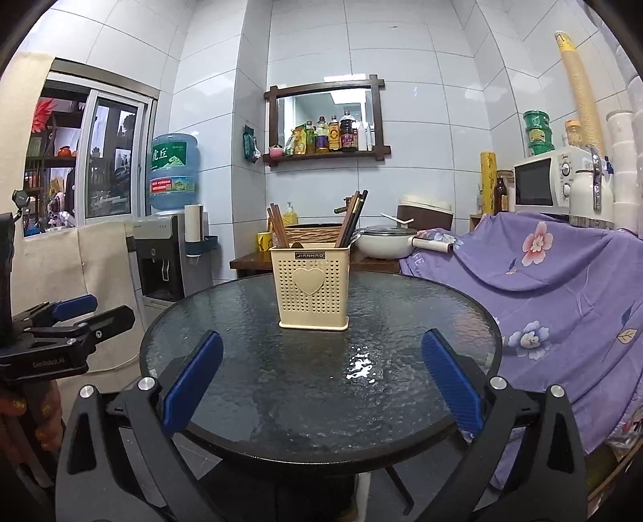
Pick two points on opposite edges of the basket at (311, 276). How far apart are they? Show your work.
Real size ≈ 13.3 cm
Edge pixels: (275, 285), (347, 287)
Size in pixels = √((347 - 275)² + (287 - 285)²) = 72 px
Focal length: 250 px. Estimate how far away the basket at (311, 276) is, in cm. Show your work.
Depth = focal length · real size / size in pixels = 250 · 13.3 / 72 = 46.2 cm
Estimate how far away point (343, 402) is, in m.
0.262
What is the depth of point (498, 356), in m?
0.298
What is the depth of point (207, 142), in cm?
113.4
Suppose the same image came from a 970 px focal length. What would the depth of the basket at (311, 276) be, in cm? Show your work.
Depth = focal length · real size / size in pixels = 970 · 13.3 / 72 = 179.2 cm
